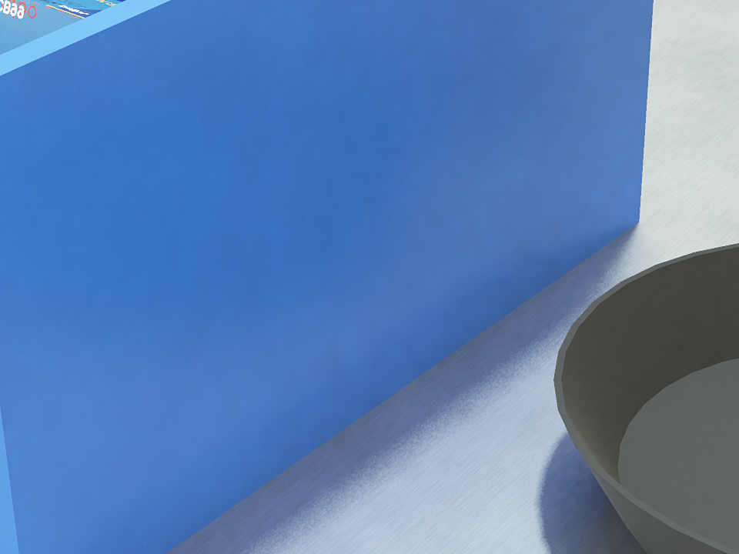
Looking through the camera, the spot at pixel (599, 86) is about 91.4cm away.
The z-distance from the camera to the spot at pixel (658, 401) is 84.6cm.
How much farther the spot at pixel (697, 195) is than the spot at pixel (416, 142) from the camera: 19.7cm.
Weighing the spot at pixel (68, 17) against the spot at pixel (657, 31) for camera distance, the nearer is the spot at pixel (68, 17).
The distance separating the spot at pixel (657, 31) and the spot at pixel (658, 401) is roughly 39.5cm.
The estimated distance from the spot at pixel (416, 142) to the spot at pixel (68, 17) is 14.8cm.
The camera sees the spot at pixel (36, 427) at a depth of 68.7cm.
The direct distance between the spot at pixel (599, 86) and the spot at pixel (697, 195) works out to 12.2cm.
